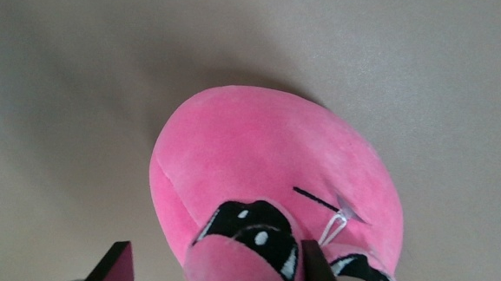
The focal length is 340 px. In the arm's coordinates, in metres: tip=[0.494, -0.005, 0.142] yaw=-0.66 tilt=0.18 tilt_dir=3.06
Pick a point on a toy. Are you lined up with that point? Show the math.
Toy: at (258, 173)
Spot straight below the gripper: (216, 251)
Gap right in the picture ≈ 0.018 m
Gap up in the picture ≈ 0.033 m
Picture right, in the arm's axes = (cos(yaw), sin(yaw)) = (cos(-0.66), sin(-0.66)) = (0.790, -0.613)
Picture up, in the arm's axes = (-sin(yaw), cos(yaw)) = (0.613, 0.790)
Move = gap right × picture right + gap up × picture up = 0.018 × (0.790, -0.613) + 0.033 × (0.613, 0.790) = (0.034, 0.015) m
Goal = tip + move = (0.494, -0.005) + (0.034, 0.015) = (0.528, 0.010) m
Length of the move = √(0.034² + 0.015²) = 0.037 m
Lined up (within 0.02 m)? 0.037 ≥ 0.02, so no
